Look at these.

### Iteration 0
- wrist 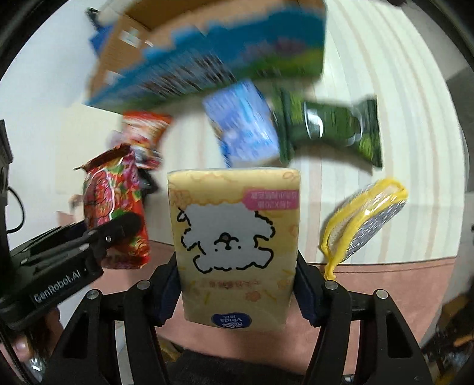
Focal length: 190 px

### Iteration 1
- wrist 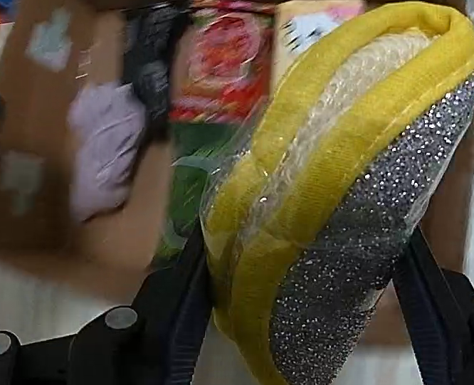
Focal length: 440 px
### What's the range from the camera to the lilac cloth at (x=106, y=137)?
0.313 m

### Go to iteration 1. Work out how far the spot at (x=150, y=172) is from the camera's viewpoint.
0.350 m

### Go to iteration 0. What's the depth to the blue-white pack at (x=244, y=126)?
0.165 m

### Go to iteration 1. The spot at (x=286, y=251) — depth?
0.091 m

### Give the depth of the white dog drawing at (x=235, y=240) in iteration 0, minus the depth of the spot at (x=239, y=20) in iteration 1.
-0.226 m

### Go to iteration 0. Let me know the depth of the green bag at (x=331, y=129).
0.144 m

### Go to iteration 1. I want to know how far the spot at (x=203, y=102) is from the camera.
0.308 m

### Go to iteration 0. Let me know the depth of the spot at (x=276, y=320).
0.087 m

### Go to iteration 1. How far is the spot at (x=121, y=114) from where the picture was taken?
0.312 m

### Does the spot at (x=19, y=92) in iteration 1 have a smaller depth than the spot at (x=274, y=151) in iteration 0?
No

